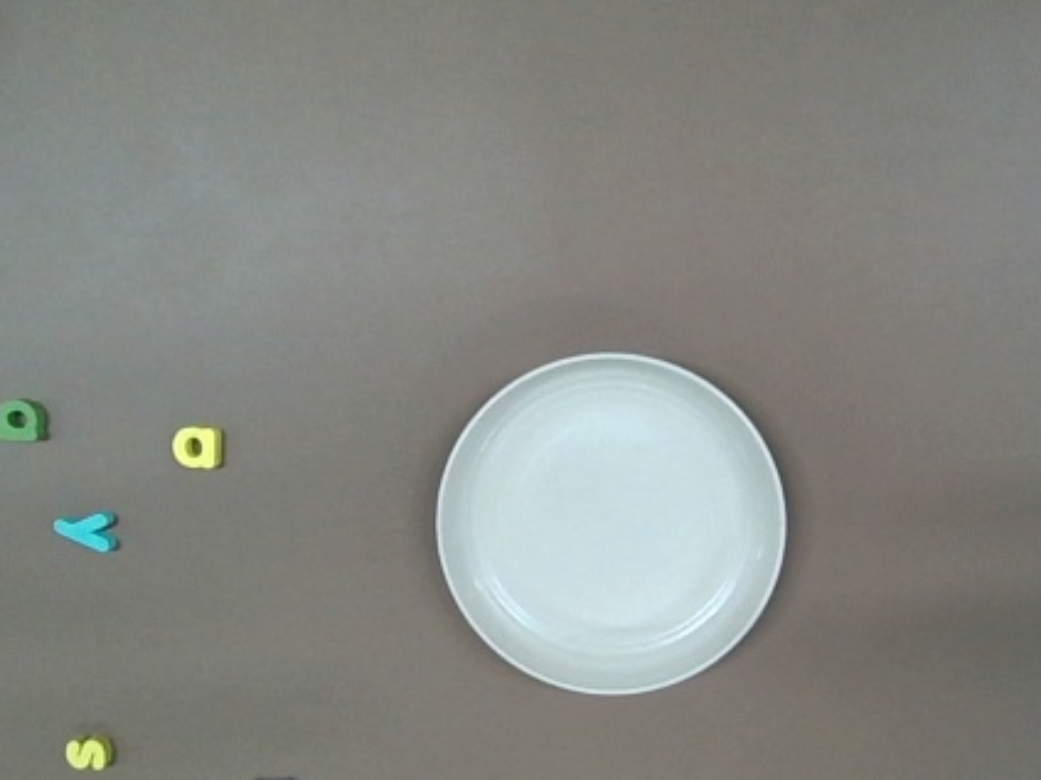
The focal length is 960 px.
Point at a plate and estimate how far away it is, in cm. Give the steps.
Location: (609, 500)
Opposite edges: (436, 524), (783, 524)
Apparent size = 783 - 436 = 347 px
True size ≈ 19.9 cm
Distance = focal length * true size / apparent size = 960 * 19.9 / 347 = 55.1 cm
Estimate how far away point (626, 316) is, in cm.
54.9
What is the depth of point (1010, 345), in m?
0.548
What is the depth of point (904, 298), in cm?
54.5
